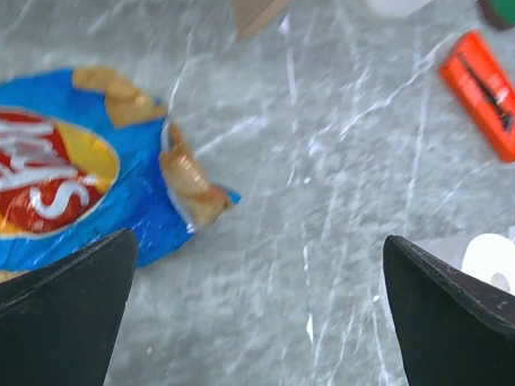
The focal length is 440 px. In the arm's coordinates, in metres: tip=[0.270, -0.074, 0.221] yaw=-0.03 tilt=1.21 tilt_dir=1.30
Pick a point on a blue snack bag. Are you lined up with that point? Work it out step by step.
Blue snack bag: pixel (18, 176)
Where the gripper would land if lowered vertically: (148, 266)
Gap right in the picture ≈ -0.071 m
Gap up in the picture ≈ 0.043 m
Picture right, in the arm's axes = (cos(yaw), sin(yaw)) = (cos(-0.03), sin(-0.03)) = (1.000, -0.030)
Picture up, in the arm's axes = (-sin(yaw), cos(yaw)) = (0.030, 1.000)
Move = gap right × picture right + gap up × picture up = -0.071 × (1.000, -0.030) + 0.043 × (0.030, 1.000) = (-0.070, 0.045) m
New position = tip + move = (0.270, -0.074) + (-0.070, 0.045) = (0.200, -0.029) m
Distance to move = √((-0.070)² + 0.045²) = 0.083 m
Lined up (within 0.02 m)? 0.083 ≥ 0.02, so no
